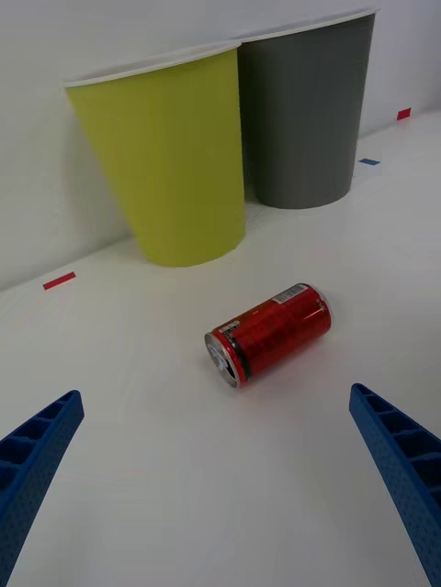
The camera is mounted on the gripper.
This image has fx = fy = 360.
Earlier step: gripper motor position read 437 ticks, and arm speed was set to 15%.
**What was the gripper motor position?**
437 ticks

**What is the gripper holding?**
The gripper isn't holding anything.

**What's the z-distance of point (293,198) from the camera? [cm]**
55.2 centimetres

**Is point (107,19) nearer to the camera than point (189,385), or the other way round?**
point (189,385)

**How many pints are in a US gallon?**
There are 8 pints in a US gallon.

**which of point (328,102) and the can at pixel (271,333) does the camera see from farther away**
point (328,102)

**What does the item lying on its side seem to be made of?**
It seems to be made of thin metal.

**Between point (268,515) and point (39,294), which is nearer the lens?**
point (268,515)

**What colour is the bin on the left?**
The bin on the left is yellow-green.

